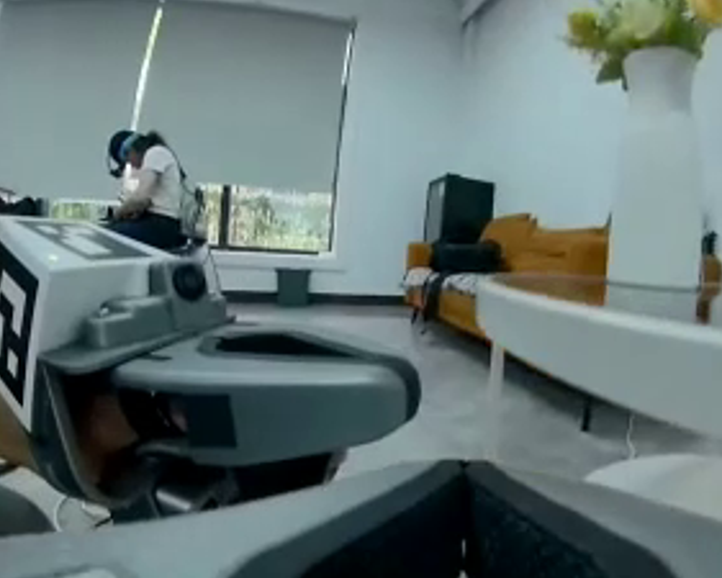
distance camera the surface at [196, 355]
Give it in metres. 0.158
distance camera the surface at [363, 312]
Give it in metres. 3.053
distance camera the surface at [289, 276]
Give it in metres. 3.178
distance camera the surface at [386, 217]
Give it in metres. 3.338
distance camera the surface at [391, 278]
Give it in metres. 3.396
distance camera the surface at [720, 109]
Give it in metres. 0.934
